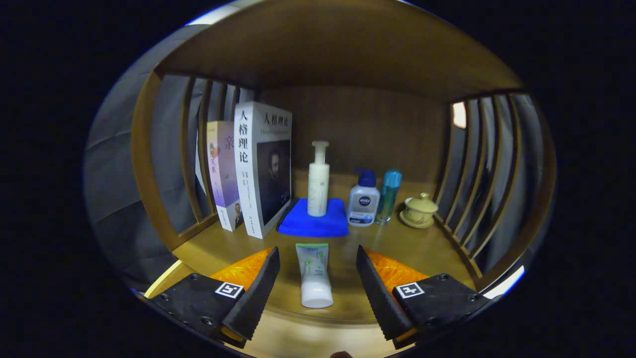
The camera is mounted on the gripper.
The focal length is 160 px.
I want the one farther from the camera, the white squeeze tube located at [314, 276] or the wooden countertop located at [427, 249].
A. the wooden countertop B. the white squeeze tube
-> A
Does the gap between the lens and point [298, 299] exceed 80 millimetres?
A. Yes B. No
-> A
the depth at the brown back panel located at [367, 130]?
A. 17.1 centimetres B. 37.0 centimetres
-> B
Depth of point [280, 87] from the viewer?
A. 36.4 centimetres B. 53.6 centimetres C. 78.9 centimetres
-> A
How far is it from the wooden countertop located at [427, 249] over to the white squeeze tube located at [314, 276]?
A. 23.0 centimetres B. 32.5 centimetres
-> A
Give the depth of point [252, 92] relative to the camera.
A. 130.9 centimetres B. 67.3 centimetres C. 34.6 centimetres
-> C
